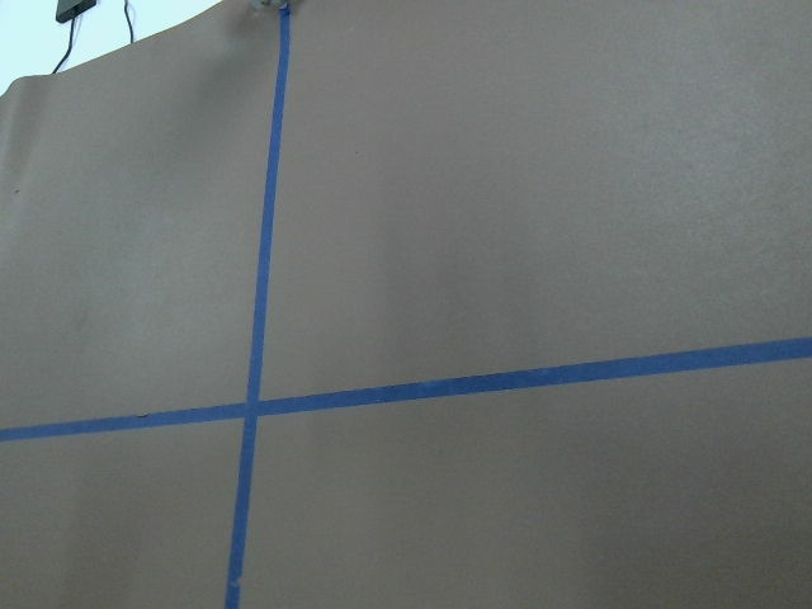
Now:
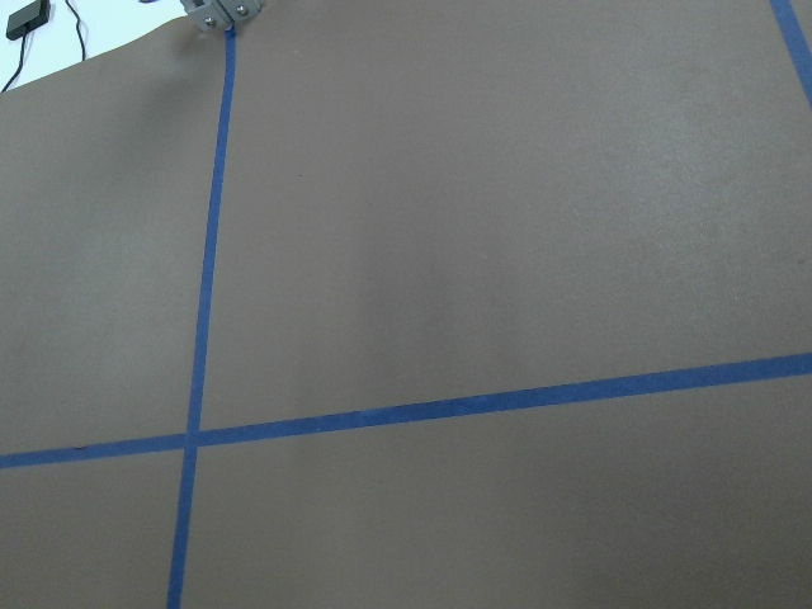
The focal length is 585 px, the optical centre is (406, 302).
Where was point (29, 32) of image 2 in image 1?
[78, 15]
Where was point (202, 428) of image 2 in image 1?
[261, 398]
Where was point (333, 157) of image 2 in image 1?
[389, 135]
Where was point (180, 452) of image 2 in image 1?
[241, 421]
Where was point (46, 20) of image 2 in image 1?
[94, 3]
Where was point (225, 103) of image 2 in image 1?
[280, 82]
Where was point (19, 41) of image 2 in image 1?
[68, 23]
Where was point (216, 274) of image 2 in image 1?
[273, 250]
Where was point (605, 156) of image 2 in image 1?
[671, 134]
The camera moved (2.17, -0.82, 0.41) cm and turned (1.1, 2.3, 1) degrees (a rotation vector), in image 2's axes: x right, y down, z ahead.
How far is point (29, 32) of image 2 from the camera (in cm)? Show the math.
Same point in image 1: (78, 15)
Lens distortion: small
With the camera's turn undone = (78, 15) rotated by (-1.1, -2.3, -1) degrees = (45, 28)
Disparity in x = 45 - 29 = 16 px
Pixels from centre = 45 - 406 = -361 px
Depth = (focal length · move right - pixels from centre · move ahead) / disparity = (585 · 2.17 - (-361) · 0.41) / 16 = (1269.45 - (-148.01)) / 16 = 1417.46 / 16 = 88.6 cm
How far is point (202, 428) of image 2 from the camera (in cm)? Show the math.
Same point in image 1: (261, 398)
Lens distortion: small
With the camera's turn undone = (261, 398) rotated by (-1.1, -2.3, -1) degrees = (237, 413)
Disparity in x = 237 - 202 = 35 px
Pixels from centre = 237 - 406 = -169 px
Depth = (focal length · move right - pixels from centre · move ahead) / disparity = (585 · 2.17 - (-169) · 0.41) / 35 = (1269.45 - (-69.29)) / 35 = 1338.74 / 35 = 38.2 cm
